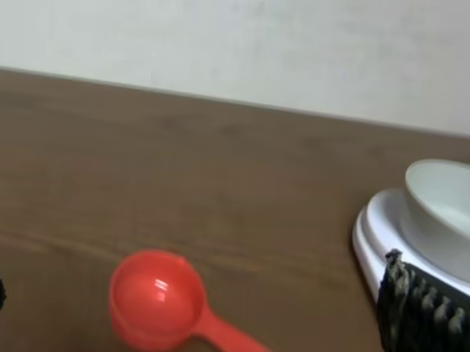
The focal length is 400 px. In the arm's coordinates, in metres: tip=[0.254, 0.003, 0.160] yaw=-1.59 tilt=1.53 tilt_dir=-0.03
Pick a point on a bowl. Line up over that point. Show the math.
Bowl: at (469, 245)
Where the gripper would land: below the picture
Offset right in the picture ≈ 0.205 m
Offset up in the picture ≈ 0.138 m
Picture right, in the arm's axes = (cos(yaw), sin(yaw)) = (cos(-1.59), sin(-1.59)) = (-0.019, -1.000)
Picture up, in the arm's axes = (-sin(yaw), cos(yaw)) = (1.000, -0.019)
Move = offset right × picture right + offset up × picture up = 0.205 × (-0.019, -1.000) + 0.138 × (1.000, -0.019) = (0.134, -0.208) m
Goal = tip + move = (0.254, 0.003) + (0.134, -0.208) = (0.388, -0.205) m
Distance to move = √(0.134² + (-0.208)²) = 0.247 m
Already lined up (within 0.02 m)? 0.247 ≥ 0.02, so no
